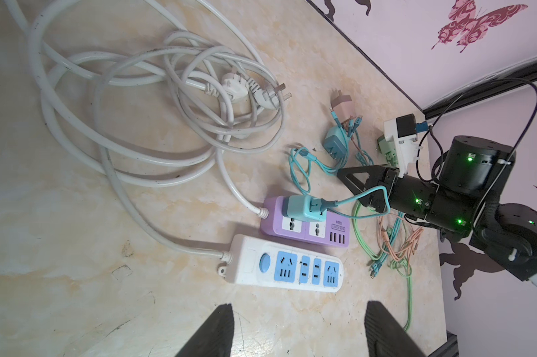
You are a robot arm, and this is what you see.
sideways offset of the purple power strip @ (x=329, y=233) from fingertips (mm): right 52
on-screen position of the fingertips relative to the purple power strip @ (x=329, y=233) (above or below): below
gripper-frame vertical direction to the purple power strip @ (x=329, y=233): down
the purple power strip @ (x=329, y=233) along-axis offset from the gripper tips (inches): 8.8
